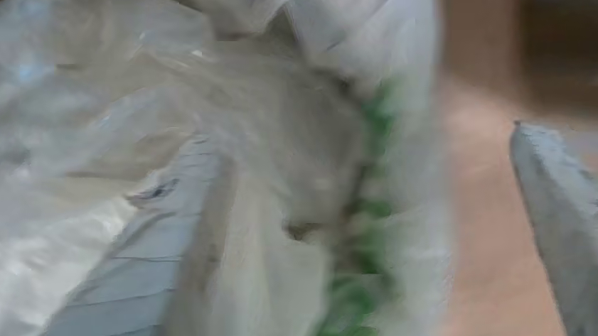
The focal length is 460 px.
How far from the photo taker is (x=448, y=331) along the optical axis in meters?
0.532

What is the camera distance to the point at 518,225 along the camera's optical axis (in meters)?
0.497

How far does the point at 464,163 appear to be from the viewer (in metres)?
0.475

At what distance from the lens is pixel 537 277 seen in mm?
531

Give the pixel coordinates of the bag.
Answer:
[97, 83]

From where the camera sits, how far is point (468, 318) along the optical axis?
1.733 feet

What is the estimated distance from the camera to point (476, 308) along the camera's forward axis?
0.525 m

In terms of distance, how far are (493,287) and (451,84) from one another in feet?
0.809

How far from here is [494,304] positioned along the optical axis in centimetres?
52.7

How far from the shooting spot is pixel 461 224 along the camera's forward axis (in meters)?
0.490

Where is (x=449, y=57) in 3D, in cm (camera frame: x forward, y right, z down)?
(45.0, 15.2, -11.1)

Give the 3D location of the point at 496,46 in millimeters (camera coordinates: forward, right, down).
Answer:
(451, 202, -124)
